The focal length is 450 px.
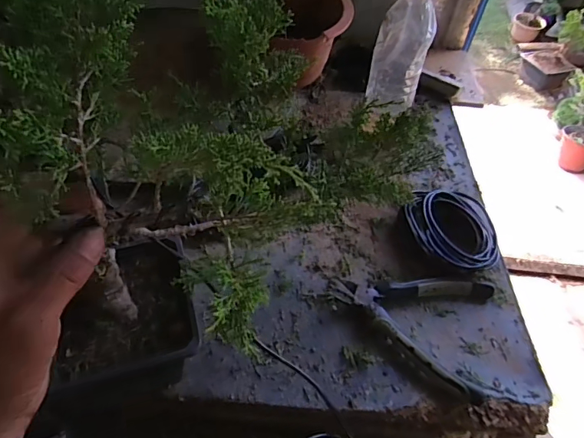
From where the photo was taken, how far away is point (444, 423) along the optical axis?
41.5cm

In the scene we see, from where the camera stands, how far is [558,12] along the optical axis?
2.35 metres

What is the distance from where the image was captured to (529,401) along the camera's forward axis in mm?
410

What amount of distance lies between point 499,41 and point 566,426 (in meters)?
1.87

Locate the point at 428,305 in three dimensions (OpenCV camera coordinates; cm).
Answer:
(13.3, 8.3, 46.1)

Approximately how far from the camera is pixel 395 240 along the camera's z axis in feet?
1.63

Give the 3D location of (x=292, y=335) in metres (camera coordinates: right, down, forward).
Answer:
(0.000, 0.107, 0.433)

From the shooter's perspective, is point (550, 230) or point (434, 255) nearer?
point (434, 255)

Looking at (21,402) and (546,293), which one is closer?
(21,402)

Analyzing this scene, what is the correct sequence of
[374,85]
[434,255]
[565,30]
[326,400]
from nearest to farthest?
[326,400], [434,255], [374,85], [565,30]

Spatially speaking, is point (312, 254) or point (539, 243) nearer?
point (312, 254)

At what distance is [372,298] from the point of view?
17.51 inches

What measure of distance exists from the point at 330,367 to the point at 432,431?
99mm

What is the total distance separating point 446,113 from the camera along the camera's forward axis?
25.41 inches

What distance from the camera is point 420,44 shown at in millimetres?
475

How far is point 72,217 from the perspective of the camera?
0.28 m

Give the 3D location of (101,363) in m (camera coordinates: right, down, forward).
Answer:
(-0.143, 0.107, 0.343)

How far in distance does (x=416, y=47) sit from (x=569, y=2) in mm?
2419

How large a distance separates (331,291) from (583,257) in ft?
4.26

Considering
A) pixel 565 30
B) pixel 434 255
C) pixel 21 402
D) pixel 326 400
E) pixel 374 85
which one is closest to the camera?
pixel 21 402

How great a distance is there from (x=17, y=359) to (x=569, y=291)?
1.34 metres

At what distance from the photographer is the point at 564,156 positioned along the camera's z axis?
5.373 feet

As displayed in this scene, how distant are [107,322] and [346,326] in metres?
0.21
